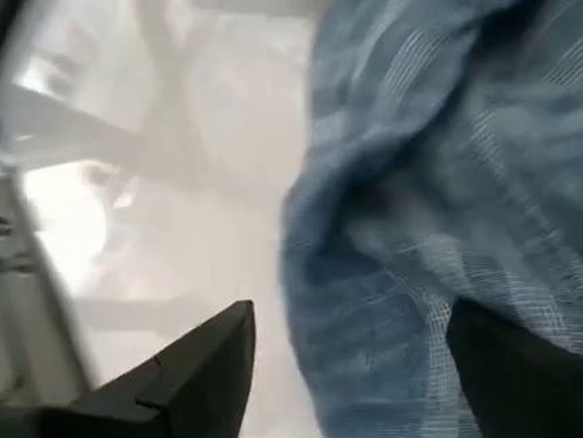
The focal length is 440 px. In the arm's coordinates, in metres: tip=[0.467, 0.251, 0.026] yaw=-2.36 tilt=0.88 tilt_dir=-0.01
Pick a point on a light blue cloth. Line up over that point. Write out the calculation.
Light blue cloth: pixel (522, 178)
Spot straight below the gripper: (376, 322)
Offset right in the image ≈ 0.041 m
Offset up in the image ≈ 0.030 m
Image right, in the arm's axes = (cos(yaw), sin(yaw)) = (cos(-2.36), sin(-2.36)) = (-0.710, -0.704)
Image up, in the arm's axes = (-sin(yaw), cos(yaw)) = (0.704, -0.710)
Move = offset right × image right + offset up × image up = 0.041 × (-0.710, -0.704) + 0.030 × (0.704, -0.710) = (-0.008, -0.050) m
Goal = tip + move = (0.467, 0.251) + (-0.008, -0.050) = (0.459, 0.201) m
Length of the move = √((-0.008)² + (-0.050)²) = 0.051 m
Lined up to begin with (within 0.02 m)? 0.051 ≥ 0.02, so no
